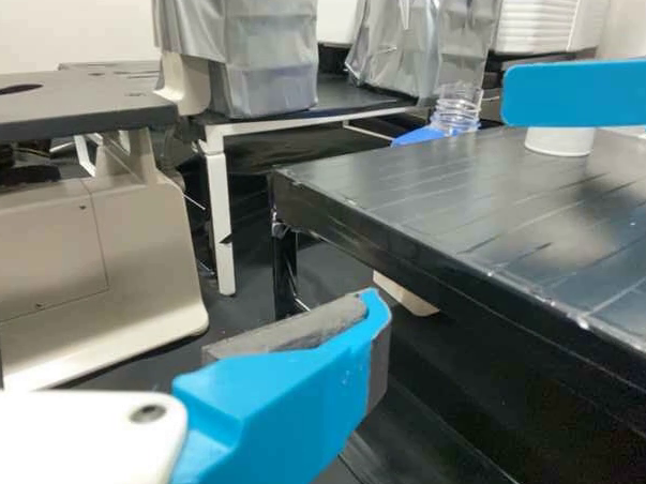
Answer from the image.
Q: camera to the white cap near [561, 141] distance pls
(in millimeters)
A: 295 millimeters, roughly.
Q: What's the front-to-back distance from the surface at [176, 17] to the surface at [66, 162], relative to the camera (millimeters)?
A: My estimate is 452 millimeters.
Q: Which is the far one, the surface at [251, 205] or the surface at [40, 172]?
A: The surface at [251, 205], it's more distant.
